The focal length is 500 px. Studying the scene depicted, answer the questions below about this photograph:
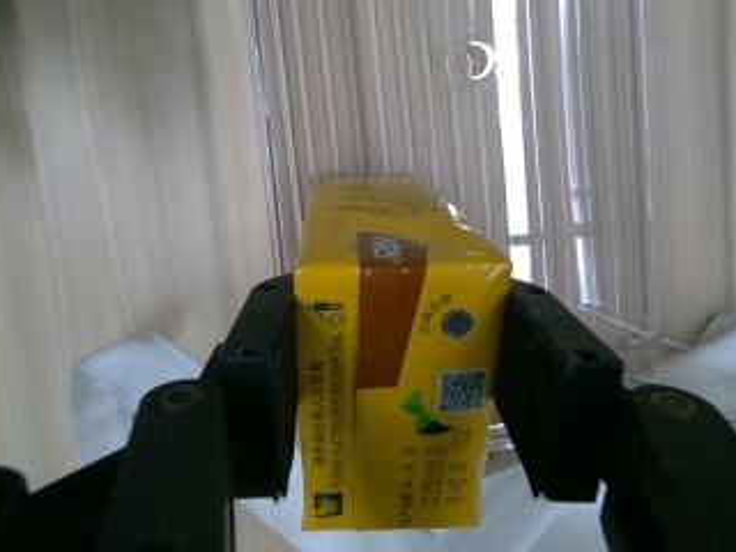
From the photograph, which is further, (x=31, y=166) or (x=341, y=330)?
(x=31, y=166)

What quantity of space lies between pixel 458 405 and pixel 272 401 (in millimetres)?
36

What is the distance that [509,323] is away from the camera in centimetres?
8.5

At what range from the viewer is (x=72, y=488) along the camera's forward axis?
6.1 cm

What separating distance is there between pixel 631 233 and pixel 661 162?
0.032m

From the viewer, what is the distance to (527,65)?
21.0 cm

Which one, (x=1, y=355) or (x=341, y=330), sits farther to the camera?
(x=1, y=355)

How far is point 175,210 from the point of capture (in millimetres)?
207

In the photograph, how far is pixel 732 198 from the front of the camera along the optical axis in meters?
0.221

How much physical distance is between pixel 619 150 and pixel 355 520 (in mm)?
191

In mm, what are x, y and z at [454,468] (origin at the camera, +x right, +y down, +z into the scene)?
(16, 35, 92)

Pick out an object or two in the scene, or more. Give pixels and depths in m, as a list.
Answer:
- tray (596, 173): 0.216 m

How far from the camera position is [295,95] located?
205mm

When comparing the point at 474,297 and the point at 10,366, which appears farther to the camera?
the point at 10,366

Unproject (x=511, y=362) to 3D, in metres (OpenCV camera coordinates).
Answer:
(0.024, 0.014, 0.084)

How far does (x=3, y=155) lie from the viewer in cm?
20.1

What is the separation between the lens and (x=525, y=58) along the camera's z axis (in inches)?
8.25

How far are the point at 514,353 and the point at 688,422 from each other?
26mm
